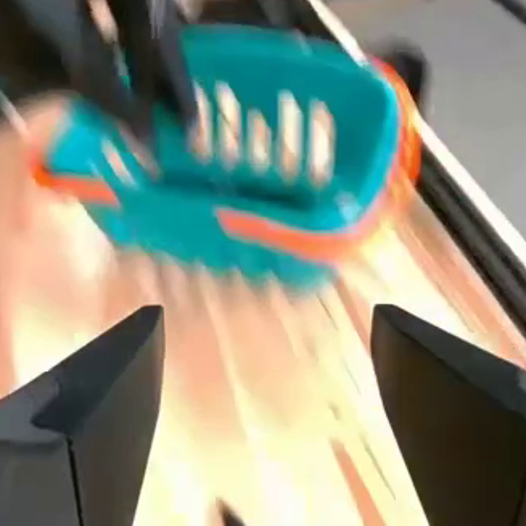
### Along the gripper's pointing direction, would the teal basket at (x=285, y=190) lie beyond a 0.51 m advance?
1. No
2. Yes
1

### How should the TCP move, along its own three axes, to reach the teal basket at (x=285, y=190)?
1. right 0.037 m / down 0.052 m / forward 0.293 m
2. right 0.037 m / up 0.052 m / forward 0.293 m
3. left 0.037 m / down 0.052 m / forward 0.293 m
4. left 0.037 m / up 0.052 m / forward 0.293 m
1

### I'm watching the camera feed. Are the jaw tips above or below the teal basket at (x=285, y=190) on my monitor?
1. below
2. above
1

